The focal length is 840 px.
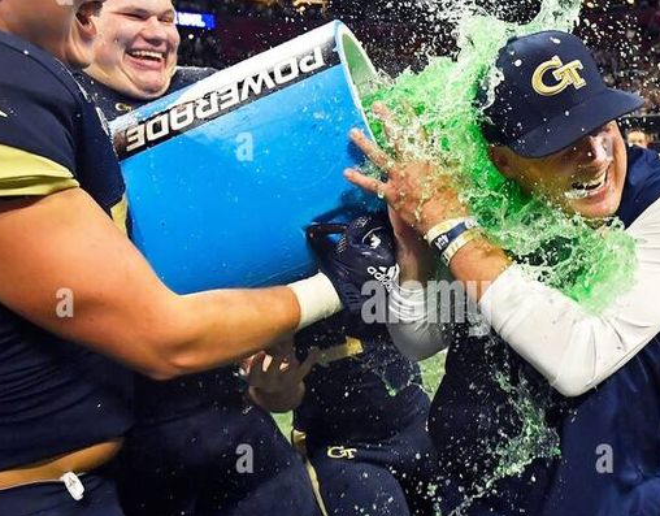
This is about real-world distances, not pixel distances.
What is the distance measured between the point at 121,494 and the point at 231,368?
0.43 meters

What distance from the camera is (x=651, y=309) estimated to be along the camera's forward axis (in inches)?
64.0

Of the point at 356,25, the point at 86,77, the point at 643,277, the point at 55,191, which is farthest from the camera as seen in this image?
the point at 356,25

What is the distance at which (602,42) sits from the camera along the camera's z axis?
3.34m

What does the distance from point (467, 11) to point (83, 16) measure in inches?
38.3

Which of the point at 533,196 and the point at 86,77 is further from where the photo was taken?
the point at 86,77

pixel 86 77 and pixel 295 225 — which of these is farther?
pixel 86 77

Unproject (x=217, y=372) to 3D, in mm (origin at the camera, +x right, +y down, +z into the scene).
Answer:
(-302, 318, 2340)

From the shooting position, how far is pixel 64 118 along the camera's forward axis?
1412 millimetres

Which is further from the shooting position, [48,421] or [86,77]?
[86,77]

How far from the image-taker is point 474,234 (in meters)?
1.59

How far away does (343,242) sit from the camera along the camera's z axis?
1609 mm

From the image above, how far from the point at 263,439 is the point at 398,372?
604mm

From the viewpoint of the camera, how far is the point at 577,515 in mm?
1707

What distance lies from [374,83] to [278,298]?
0.45m

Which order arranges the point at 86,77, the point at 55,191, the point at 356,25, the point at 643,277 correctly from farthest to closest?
the point at 356,25, the point at 86,77, the point at 643,277, the point at 55,191

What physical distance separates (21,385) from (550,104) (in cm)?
109

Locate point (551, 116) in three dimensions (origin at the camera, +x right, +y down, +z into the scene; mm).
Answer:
(429, -270, 1629)

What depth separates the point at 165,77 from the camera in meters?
2.61

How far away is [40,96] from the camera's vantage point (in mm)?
1388

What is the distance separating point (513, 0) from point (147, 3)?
6.50 ft

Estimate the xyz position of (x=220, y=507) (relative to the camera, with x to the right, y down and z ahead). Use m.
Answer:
(-0.30, 0.69, 2.32)

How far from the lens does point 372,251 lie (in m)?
1.63
